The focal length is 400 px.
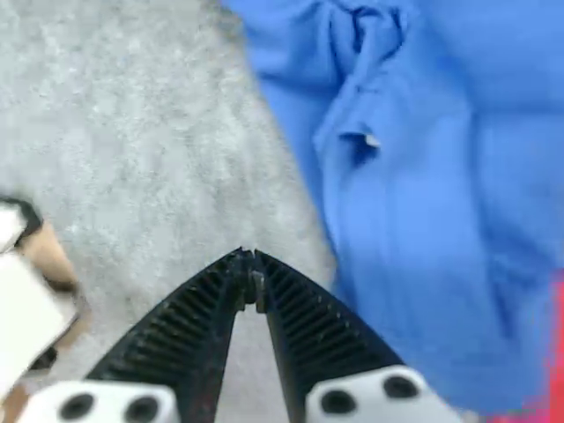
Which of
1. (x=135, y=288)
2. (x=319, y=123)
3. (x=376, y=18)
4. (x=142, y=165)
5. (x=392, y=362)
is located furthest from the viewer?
(x=135, y=288)

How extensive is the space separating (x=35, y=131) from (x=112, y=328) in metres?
0.118

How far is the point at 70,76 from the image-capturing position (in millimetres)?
162

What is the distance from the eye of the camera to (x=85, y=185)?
0.187 metres

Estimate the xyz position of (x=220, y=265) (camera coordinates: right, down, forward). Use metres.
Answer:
(-0.017, 0.018, 0.123)

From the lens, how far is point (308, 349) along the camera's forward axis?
9.0 cm

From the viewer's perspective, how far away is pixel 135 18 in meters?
0.147

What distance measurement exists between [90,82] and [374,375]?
0.150m

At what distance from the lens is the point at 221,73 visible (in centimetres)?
15.2

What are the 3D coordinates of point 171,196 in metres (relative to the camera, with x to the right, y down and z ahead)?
(-0.049, -0.004, 0.183)

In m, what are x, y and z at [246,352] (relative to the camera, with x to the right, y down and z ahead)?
(-0.018, 0.083, 0.228)

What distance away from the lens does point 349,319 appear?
0.098m

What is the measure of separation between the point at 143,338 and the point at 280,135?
3.76 inches

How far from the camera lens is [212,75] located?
0.153 meters

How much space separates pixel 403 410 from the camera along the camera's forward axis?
72mm

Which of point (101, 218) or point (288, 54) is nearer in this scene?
point (288, 54)

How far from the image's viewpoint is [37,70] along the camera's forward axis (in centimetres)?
16.3

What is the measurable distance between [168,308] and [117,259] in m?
0.119

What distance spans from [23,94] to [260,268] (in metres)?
0.129

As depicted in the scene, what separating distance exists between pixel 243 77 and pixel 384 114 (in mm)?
54

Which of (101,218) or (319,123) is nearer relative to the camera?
(319,123)

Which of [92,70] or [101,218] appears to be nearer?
[92,70]

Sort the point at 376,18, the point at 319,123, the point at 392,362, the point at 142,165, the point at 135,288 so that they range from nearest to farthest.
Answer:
1. the point at 392,362
2. the point at 376,18
3. the point at 319,123
4. the point at 142,165
5. the point at 135,288
